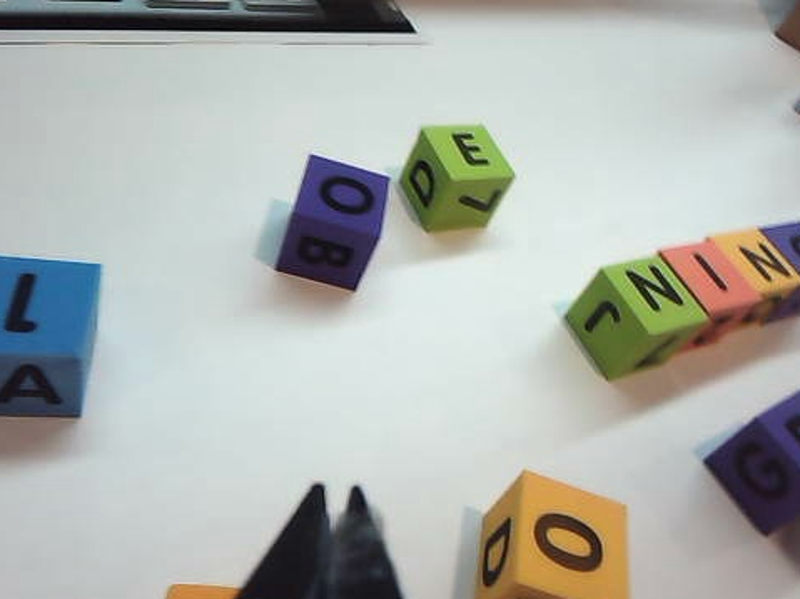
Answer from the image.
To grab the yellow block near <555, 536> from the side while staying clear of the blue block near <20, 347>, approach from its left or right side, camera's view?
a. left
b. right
b. right
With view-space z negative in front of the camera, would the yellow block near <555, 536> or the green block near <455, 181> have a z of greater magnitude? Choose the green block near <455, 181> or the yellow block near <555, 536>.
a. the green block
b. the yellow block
a. the green block
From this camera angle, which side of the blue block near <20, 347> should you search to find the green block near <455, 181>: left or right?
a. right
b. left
a. right
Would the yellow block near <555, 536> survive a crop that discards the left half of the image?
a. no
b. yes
b. yes
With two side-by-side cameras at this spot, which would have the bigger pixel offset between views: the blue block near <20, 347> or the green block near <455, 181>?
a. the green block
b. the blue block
b. the blue block
